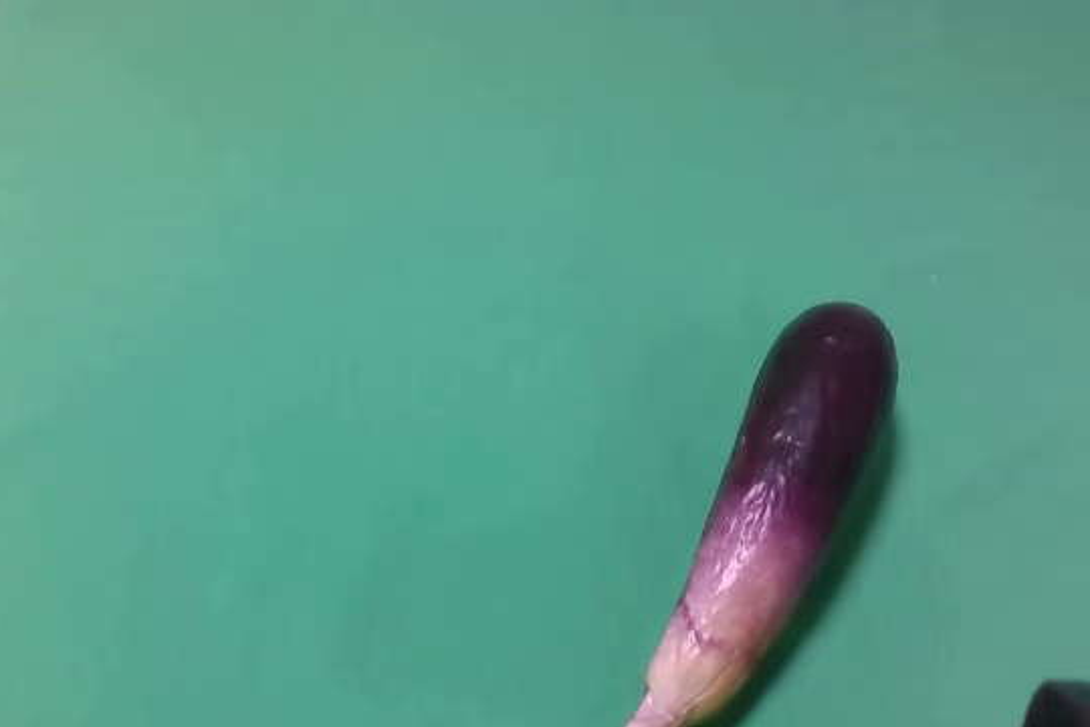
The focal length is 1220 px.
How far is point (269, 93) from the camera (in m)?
0.48
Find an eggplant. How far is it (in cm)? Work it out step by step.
Pixel: (818, 408)
Edge pixels: (706, 521), (817, 571)
Apparent size = √((817 - 706)² + (571 - 521)²) = 122 px
Actual size ≈ 3.4 cm
Depth = focal length · actual size / apparent size = 1220 · 3.4 / 122 = 34.0 cm
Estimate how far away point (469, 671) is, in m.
0.36
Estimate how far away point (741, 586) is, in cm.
35.0
